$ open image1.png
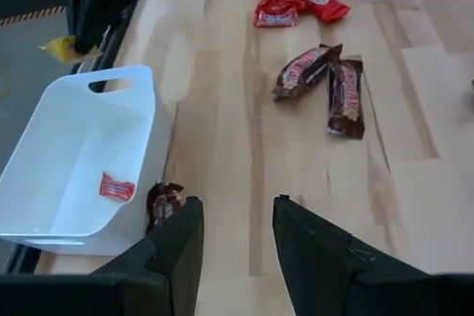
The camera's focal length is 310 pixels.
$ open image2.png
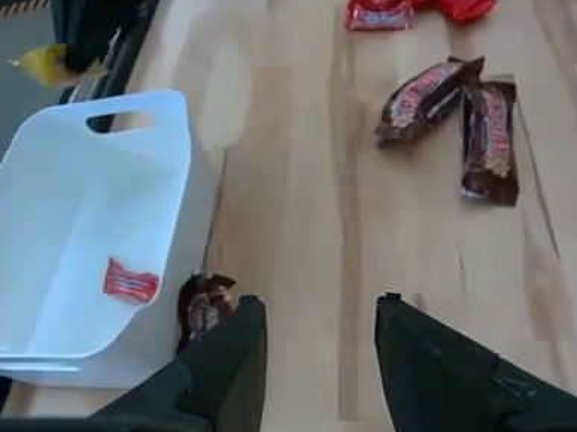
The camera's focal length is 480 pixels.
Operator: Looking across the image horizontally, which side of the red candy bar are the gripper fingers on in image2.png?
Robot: right
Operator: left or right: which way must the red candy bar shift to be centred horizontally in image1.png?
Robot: right
